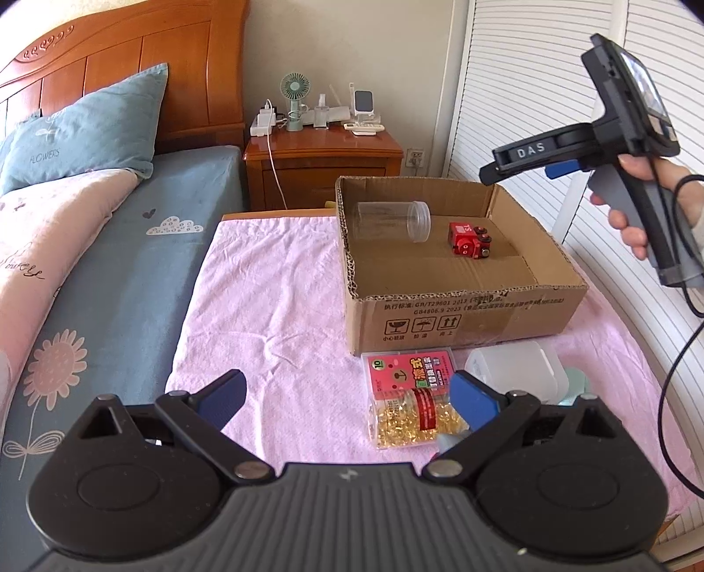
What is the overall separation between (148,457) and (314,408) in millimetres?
216

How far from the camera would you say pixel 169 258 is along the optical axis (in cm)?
52.9

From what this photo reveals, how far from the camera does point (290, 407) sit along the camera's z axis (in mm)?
262

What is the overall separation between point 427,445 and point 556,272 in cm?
24.6

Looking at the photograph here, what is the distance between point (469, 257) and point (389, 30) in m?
1.099

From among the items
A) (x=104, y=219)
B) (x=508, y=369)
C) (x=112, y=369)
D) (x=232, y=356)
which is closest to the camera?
(x=508, y=369)

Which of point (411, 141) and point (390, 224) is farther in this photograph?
point (411, 141)

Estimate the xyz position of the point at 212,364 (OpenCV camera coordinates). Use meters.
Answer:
(-0.128, 0.065, 0.286)

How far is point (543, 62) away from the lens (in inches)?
23.61

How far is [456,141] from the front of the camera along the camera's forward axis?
47.34 inches

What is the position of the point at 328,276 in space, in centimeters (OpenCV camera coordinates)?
(-2.3, -2.3, 38.1)

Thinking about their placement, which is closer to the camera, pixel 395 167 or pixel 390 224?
pixel 390 224

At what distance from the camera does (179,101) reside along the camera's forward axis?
2.746 ft

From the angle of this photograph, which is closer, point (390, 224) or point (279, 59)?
point (390, 224)

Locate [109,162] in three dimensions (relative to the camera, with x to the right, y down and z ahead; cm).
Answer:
(-65.4, -36.5, 66.7)

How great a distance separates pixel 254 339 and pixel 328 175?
0.740 m

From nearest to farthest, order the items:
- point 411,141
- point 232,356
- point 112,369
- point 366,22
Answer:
point 232,356
point 112,369
point 366,22
point 411,141

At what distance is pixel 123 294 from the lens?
0.452m

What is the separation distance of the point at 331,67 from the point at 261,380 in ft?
3.907

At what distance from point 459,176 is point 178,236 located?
1093mm

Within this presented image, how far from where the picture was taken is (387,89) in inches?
43.74

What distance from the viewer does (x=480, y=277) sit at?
36.3 cm

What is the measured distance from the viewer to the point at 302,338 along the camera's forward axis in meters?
0.313
